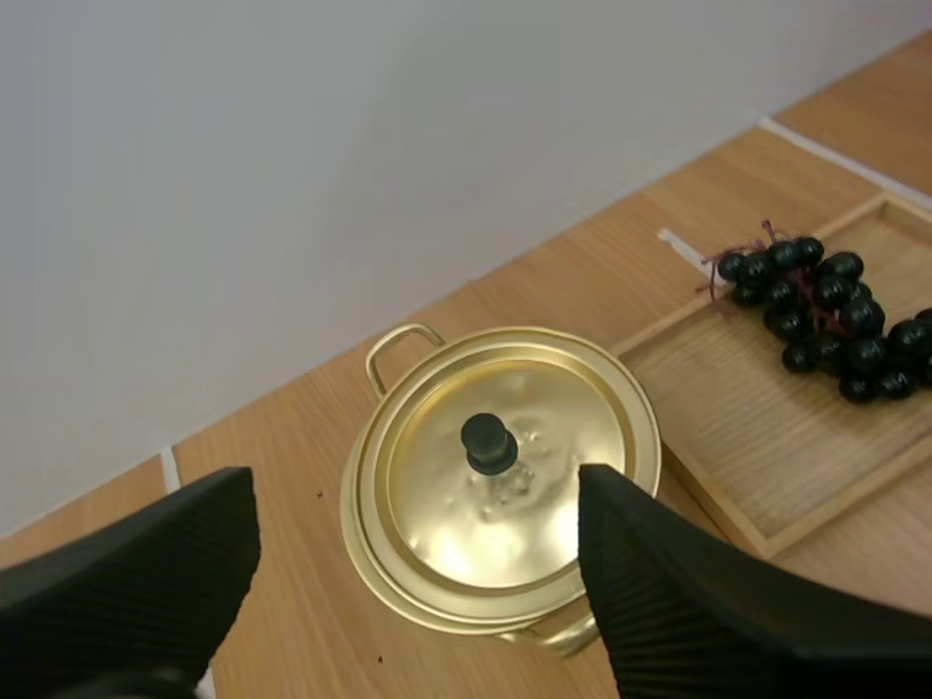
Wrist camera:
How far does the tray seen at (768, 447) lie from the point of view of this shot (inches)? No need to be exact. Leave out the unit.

13

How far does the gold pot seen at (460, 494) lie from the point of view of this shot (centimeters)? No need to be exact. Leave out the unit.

30

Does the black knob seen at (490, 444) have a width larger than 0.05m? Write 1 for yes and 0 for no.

0

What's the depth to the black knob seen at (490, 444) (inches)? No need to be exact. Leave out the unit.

11

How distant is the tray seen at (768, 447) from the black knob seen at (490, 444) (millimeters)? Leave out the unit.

179

